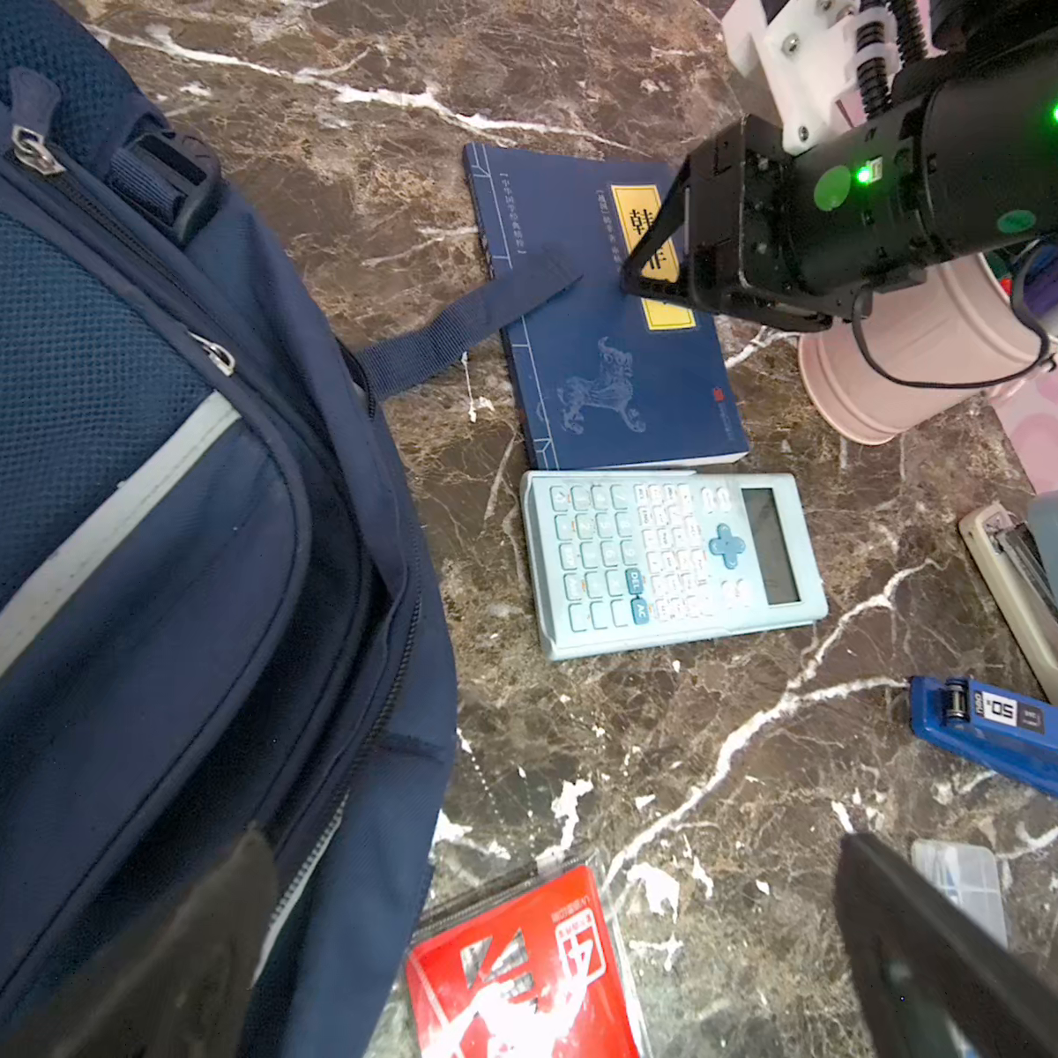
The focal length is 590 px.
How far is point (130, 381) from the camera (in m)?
0.168
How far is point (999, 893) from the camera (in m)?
0.327
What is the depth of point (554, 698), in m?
0.264
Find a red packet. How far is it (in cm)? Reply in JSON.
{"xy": [519, 962], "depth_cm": 22.4}
